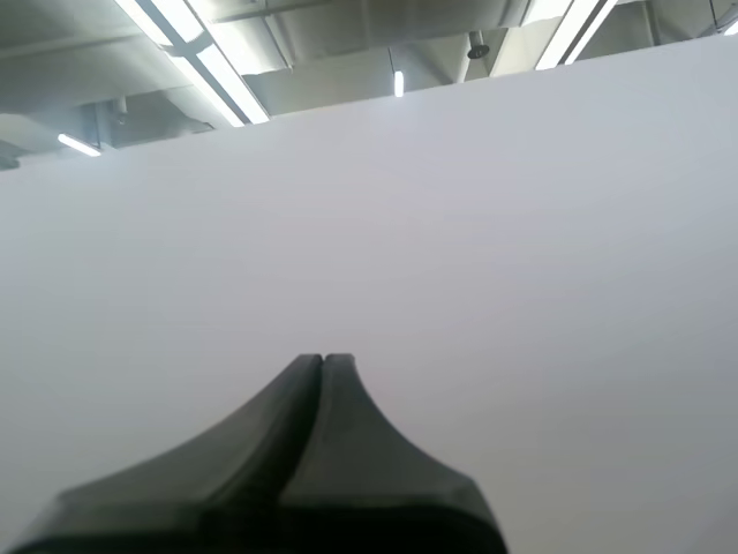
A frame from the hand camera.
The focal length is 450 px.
Prompt: how far away is the point at <497, 274> from the point at <587, 473>
In centimetres, please. Round it.
Response: About 22 centimetres

Prompt: depth check: the point at <313, 201> vs the point at <25, 58>, which is farther
Response: The point at <25, 58>

Prompt: How far is the point at <125, 110> from me, looking through this camera? In centimetres, please. Round it.
Response: About 289 centimetres

